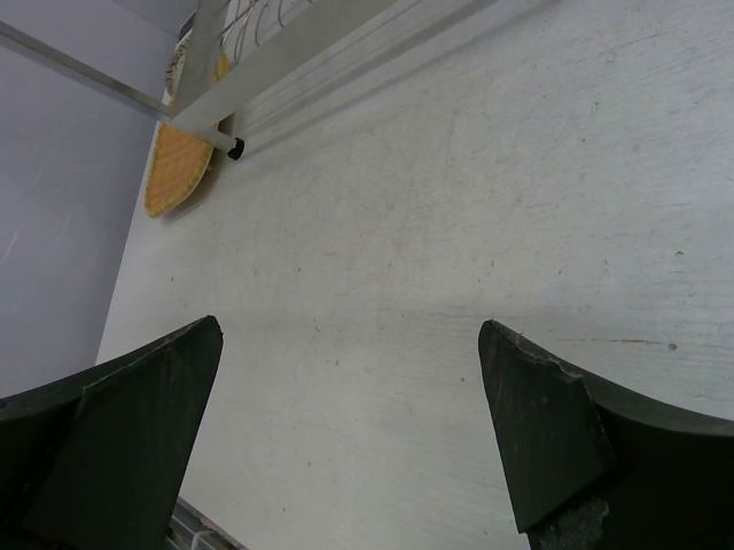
- farther from viewpoint the surface at x=655, y=72 vs the surface at x=173, y=501: surface at x=655, y=72
- farther from viewpoint the surface at x=649, y=489 vs the surface at x=466, y=235: surface at x=466, y=235
- farther from viewpoint the surface at x=576, y=91 vs the surface at x=56, y=97: surface at x=56, y=97
- the surface at x=455, y=370 observed depth (centimeters): 22.4
